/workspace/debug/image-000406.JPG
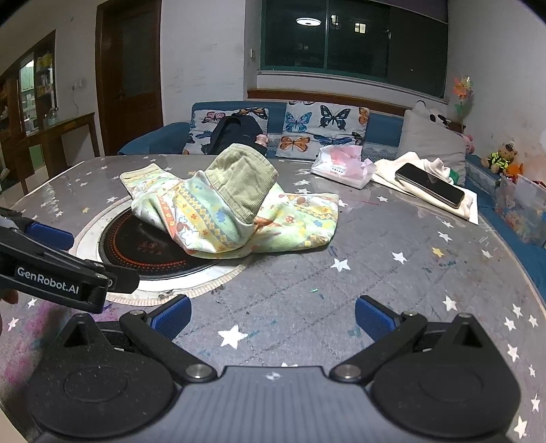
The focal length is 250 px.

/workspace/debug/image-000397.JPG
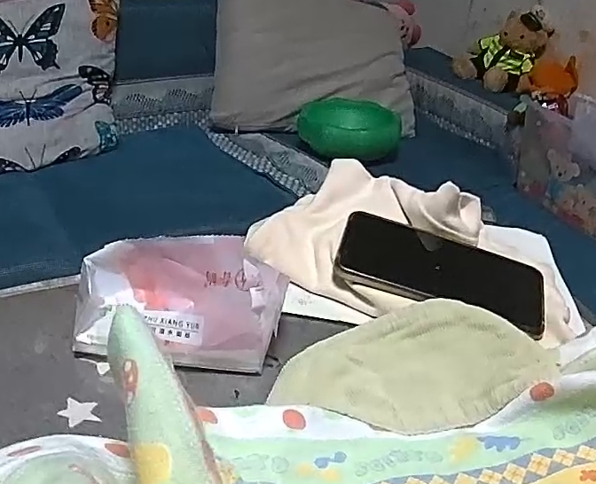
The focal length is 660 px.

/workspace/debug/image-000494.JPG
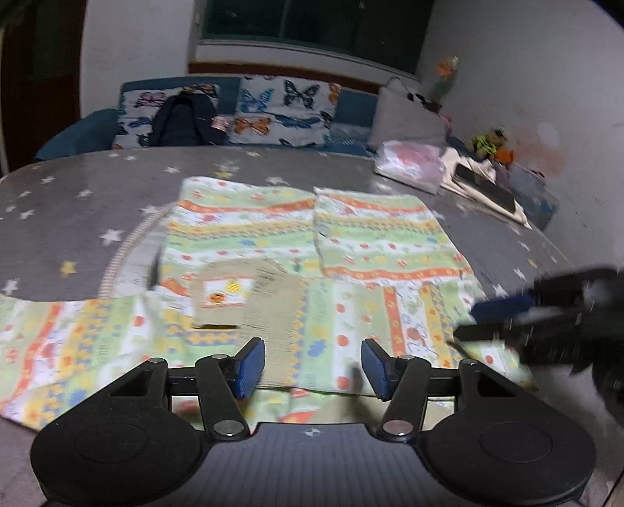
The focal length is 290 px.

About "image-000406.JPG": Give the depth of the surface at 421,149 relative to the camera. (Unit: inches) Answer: Around 59.6 inches
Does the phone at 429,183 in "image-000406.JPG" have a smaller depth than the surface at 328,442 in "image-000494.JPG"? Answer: No
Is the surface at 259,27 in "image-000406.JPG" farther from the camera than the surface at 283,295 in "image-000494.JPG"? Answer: Yes
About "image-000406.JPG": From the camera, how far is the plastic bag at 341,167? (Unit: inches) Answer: Around 19.0 inches
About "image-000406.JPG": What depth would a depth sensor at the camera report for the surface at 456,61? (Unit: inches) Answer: Around 62.0 inches
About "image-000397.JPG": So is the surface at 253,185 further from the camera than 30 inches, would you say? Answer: Yes
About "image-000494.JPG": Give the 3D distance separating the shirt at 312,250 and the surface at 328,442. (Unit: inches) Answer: Around 9.2 inches
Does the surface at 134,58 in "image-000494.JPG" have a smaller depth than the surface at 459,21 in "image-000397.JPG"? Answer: Yes
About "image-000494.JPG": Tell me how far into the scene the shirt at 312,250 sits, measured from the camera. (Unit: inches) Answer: Around 11.0 inches
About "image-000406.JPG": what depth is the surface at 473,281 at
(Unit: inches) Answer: Around 10.0 inches
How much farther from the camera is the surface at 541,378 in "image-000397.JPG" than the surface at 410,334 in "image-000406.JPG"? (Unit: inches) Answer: 6.7 inches
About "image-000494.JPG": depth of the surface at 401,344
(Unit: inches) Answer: Around 8.1 inches
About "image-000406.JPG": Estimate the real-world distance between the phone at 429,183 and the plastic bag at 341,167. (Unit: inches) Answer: Around 8.0 inches
